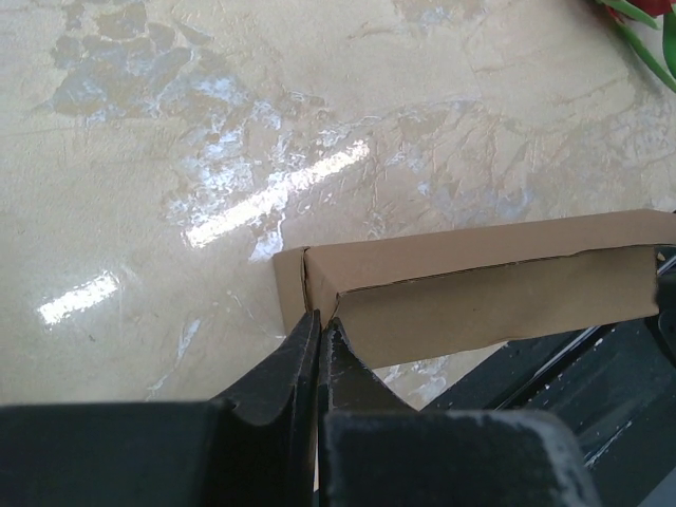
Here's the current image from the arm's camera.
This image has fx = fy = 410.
(1) How far does the surface at (247, 182) lie from the point of view of this shot, in m? Answer in a sentence.
Solution: Along the camera's viewing axis, the surface at (247, 182) is 0.250 metres out.
(2) How much distance separates the camera from the surface at (259, 326), in m? Answer in a sentence.
Solution: From where the picture was taken, the surface at (259, 326) is about 0.244 metres away.
(3) Figure out whether the surface at (597, 107) or the surface at (51, 190) is nearer the camera. Answer in a sentence.
Solution: Between the surface at (51, 190) and the surface at (597, 107), the one that comes first in depth is the surface at (51, 190).
